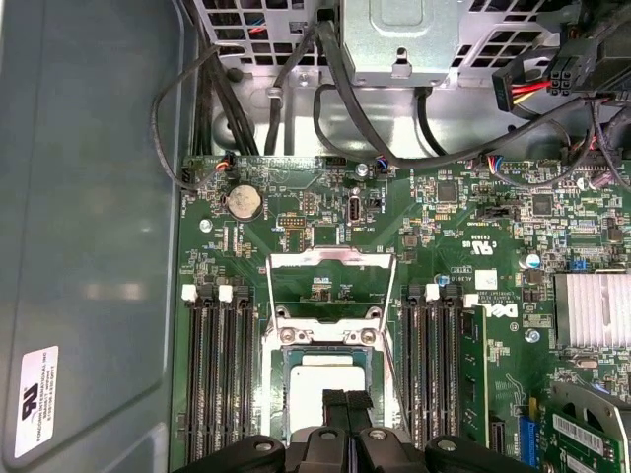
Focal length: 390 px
Q1. Work out how far the point at column 39, row 32 is from the camera's viewpoint. A rough figure will do. Tell me briefly.
A1. Depth: 12 cm.

Q2. Work out how far the point at column 601, row 259 is from the camera's viewpoint. A rough figure will do. Tell me briefly.
A2. Depth: 23 cm.

Q3. Work out how far the point at column 480, row 426 is from the camera's viewpoint. A rough figure will do. Tell me briefly.
A3. Depth: 20 cm.

Q4. Work out how far the point at column 469, row 191 is from the camera's viewpoint. A rough figure will do. Tell me briefly.
A4. Depth: 24 cm.

Q5. Work out how far the point at column 214, row 234 is from the camera's viewpoint. A rough figure will do. Tell me briefly.
A5. Depth: 24 cm.

